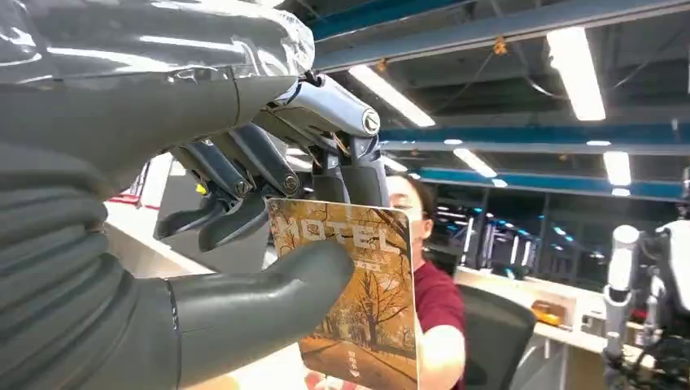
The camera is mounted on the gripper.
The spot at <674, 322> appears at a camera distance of 4 feet.
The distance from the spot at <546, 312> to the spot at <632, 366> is 3 feet.
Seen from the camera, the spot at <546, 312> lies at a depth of 8 feet.
